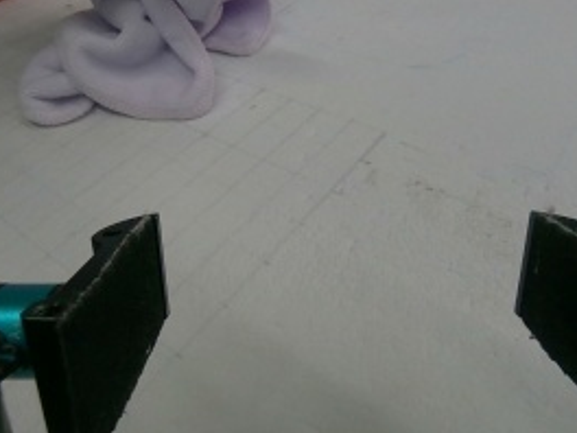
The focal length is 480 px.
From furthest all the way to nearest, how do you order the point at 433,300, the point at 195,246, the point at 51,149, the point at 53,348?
the point at 51,149, the point at 195,246, the point at 433,300, the point at 53,348

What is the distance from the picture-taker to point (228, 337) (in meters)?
0.164

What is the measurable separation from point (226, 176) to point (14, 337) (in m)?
0.154

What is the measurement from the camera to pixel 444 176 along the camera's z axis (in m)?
0.209

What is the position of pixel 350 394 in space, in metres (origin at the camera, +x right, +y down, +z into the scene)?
(0.019, 0.056, 0.147)

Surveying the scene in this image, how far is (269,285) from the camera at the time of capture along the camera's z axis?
17.7 centimetres

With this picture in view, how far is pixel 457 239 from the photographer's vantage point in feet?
0.607

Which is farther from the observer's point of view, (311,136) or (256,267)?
(311,136)

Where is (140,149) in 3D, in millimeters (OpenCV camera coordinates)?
(-74, -34, 241)

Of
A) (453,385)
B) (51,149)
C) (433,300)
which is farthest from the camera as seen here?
(51,149)

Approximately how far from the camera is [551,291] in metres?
0.088

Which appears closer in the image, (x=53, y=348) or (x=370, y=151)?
(x=53, y=348)

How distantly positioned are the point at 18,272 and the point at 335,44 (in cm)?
21.9

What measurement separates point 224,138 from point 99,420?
18.3 centimetres

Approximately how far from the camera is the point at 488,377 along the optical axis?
0.147 m

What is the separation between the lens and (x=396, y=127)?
235mm

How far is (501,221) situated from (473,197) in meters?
0.016

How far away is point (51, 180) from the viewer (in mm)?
230

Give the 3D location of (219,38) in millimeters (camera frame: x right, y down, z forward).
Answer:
(-43, -112, 300)

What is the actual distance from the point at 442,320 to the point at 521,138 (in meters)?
0.111

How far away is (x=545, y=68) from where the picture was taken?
0.869 feet

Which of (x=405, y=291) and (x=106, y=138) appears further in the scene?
(x=106, y=138)

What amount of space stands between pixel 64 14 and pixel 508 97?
326mm
